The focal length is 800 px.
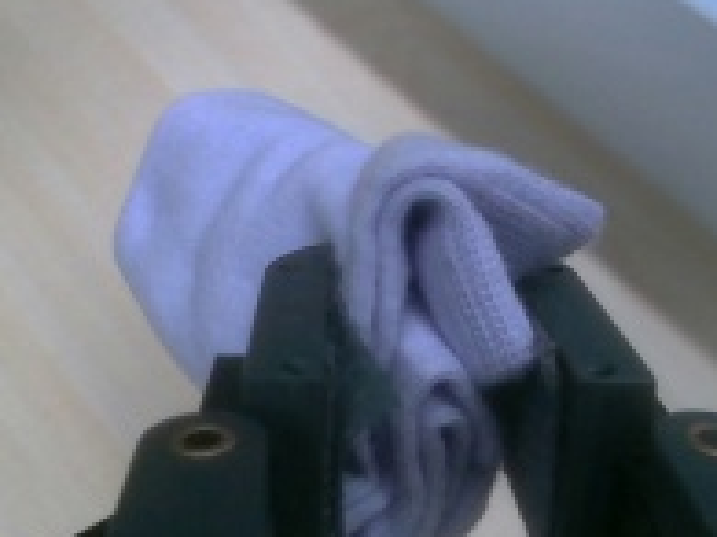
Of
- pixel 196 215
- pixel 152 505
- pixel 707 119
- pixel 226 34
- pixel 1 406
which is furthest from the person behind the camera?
pixel 226 34

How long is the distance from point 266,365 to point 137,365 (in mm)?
162

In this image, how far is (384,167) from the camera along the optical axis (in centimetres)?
8.7

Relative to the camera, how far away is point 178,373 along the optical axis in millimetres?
223

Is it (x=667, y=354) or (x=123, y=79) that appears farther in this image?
(x=123, y=79)

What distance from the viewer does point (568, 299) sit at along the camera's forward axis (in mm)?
87

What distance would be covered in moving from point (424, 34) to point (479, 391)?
8.10 inches

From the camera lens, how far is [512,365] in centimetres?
8.1

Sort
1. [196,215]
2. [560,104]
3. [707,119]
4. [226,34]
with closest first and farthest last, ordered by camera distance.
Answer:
[196,215], [707,119], [560,104], [226,34]

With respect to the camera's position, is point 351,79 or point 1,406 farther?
point 351,79

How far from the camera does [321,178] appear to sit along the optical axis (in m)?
0.10

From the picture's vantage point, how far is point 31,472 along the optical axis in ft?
0.70

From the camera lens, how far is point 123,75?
0.26 metres

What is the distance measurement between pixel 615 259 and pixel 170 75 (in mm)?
153

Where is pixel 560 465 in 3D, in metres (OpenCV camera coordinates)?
(0.018, 0.018, 0.074)

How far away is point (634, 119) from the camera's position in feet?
0.72

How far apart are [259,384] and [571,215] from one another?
0.140ft

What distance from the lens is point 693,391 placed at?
220mm

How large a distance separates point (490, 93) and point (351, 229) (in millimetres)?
184

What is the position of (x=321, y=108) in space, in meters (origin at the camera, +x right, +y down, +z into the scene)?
(-0.012, -0.052, 0.257)

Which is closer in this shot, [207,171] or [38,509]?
[207,171]

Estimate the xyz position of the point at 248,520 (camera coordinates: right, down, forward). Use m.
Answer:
(-0.008, 0.018, 0.058)
